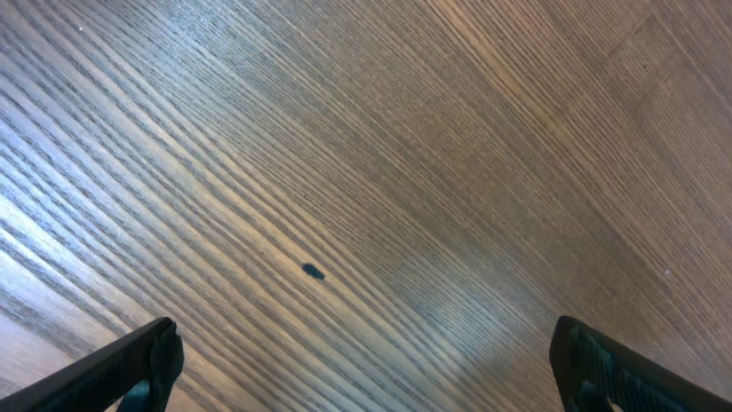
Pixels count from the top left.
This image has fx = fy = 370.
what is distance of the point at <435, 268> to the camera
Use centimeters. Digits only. 20.9
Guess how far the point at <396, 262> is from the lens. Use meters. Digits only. 0.204
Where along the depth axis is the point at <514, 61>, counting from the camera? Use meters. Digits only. 0.203
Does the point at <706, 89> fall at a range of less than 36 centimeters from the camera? Yes.
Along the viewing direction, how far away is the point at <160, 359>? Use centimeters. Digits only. 8.7
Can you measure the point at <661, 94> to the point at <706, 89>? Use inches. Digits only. 1.3
